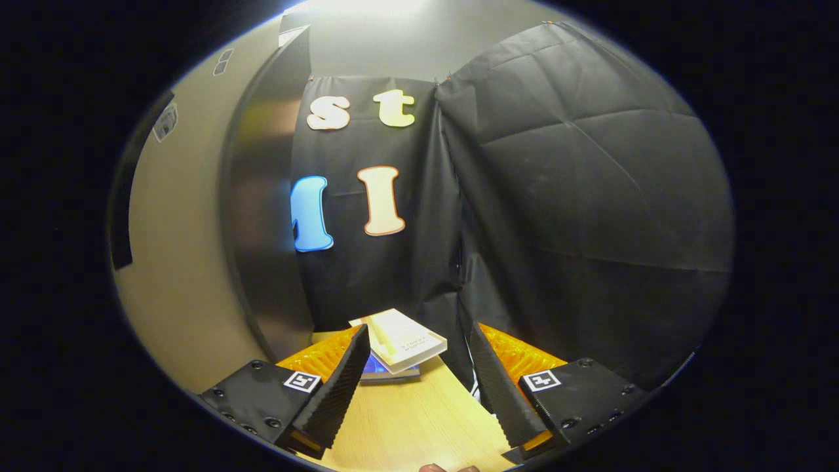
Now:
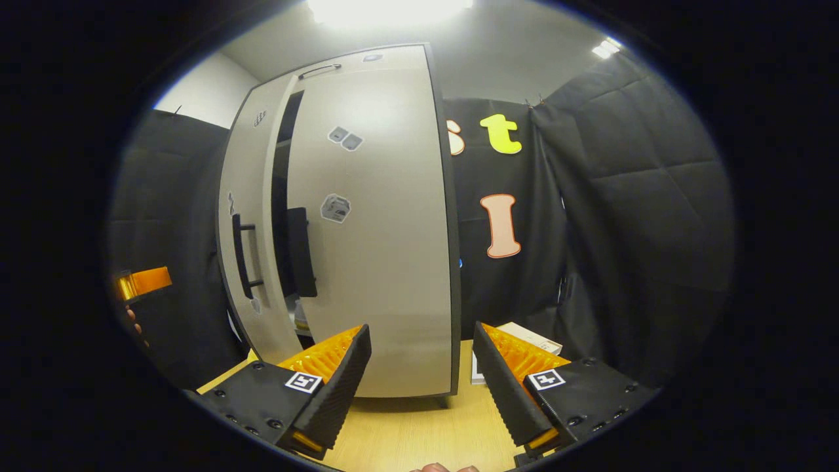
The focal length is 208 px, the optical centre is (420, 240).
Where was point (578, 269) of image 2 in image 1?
[477, 248]
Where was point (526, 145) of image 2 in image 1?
[421, 118]
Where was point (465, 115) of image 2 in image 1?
[359, 91]
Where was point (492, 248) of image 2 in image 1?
[370, 225]
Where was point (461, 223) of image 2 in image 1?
[331, 198]
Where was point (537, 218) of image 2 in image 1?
[426, 192]
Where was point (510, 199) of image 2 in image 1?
[392, 172]
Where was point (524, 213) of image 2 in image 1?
[412, 187]
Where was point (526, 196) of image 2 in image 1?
[414, 169]
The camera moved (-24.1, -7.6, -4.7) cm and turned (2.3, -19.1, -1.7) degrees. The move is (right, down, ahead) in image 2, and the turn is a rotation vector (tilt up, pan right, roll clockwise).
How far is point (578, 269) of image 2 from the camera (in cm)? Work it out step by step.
Same point in image 1: (477, 248)
Lens distortion: too large to triangulate
Estimated depth ≈ 78.2 cm
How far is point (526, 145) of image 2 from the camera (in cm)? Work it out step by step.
Same point in image 1: (421, 118)
Lens distortion: too large to triangulate
Estimated depth ≈ 88.5 cm
